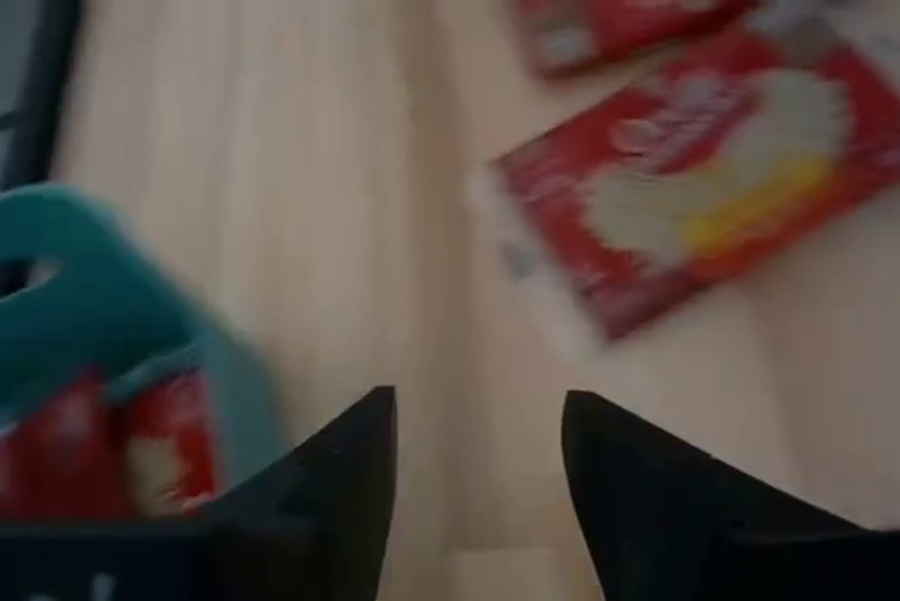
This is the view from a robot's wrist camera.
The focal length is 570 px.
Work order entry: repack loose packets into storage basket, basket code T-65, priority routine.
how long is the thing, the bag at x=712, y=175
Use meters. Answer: From one end to the other, the bag at x=712, y=175 is roughly 0.165 metres.
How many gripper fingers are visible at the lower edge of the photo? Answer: Two gripper fingers are visible.
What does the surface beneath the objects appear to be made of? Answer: The surface appears to be made of light-coloured wood.
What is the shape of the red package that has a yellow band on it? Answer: The package is rectangular.
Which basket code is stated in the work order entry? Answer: The basket code stated in the entry is T-65.
